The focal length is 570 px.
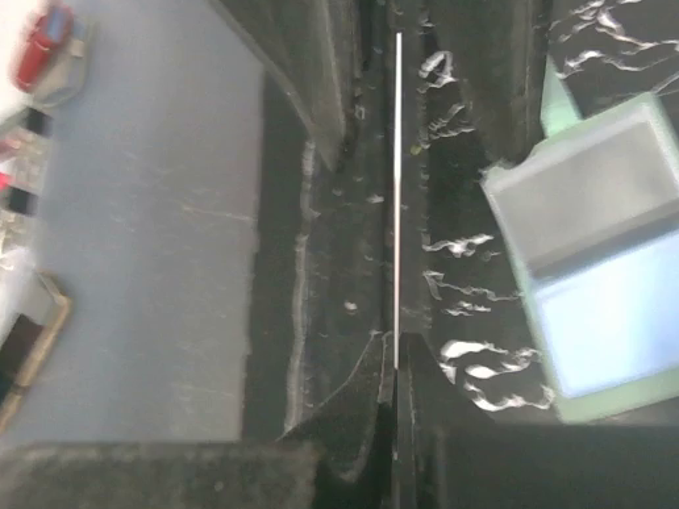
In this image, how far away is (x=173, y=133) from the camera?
58.6 cm

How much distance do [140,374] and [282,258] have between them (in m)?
0.176

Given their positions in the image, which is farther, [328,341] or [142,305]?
[142,305]

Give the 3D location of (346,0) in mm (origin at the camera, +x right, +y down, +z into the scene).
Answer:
(2, -52, 119)

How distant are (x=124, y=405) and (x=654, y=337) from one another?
430 mm

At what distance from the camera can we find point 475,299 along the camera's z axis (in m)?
0.333

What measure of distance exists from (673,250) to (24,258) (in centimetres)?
69.4

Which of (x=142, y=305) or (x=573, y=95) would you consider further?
(x=142, y=305)

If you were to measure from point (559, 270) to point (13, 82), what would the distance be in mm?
773

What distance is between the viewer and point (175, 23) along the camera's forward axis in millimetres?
646

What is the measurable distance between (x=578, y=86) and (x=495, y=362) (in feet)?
0.563

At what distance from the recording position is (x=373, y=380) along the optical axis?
10.5 centimetres

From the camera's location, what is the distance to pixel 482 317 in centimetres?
32.7

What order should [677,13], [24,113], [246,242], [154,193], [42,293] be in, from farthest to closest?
[24,113] → [42,293] → [154,193] → [246,242] → [677,13]

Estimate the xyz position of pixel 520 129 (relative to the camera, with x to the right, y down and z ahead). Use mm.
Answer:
(42, -29, 130)

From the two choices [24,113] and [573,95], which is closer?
[573,95]

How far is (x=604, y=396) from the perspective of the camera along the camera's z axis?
0.877 ft

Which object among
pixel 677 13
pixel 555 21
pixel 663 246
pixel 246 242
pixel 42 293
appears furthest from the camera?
pixel 42 293

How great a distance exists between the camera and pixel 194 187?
538 mm

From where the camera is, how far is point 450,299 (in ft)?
1.127

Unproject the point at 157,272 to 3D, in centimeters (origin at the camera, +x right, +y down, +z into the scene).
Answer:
(-16.2, 1.7, 53.6)

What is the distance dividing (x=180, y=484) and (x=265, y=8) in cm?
14.5

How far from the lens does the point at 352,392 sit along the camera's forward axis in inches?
3.96
